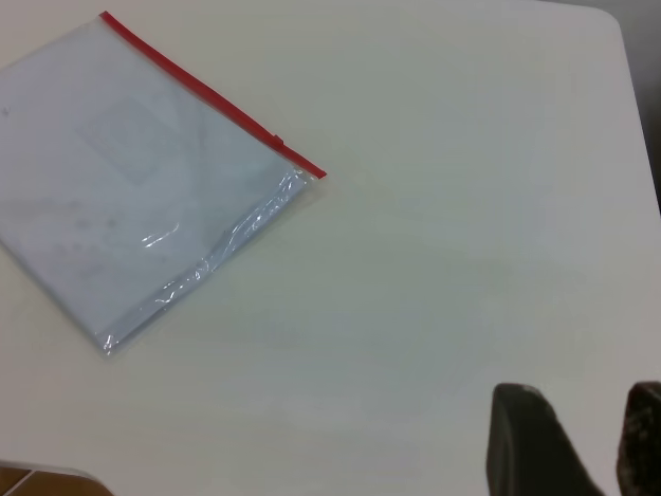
> camera to the spot at <423, 216> distance pls
Answer in cm.
55.2 cm.
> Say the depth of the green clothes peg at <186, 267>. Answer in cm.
I can't spot any green clothes peg.
> How far does the camera sit from the bag at <311, 171>? Answer in cm.
56.7 cm.
